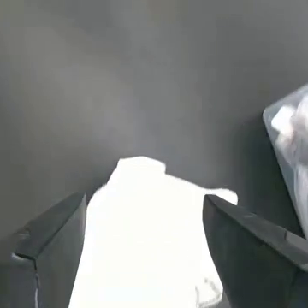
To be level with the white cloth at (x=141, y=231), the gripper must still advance 163 millimetres.
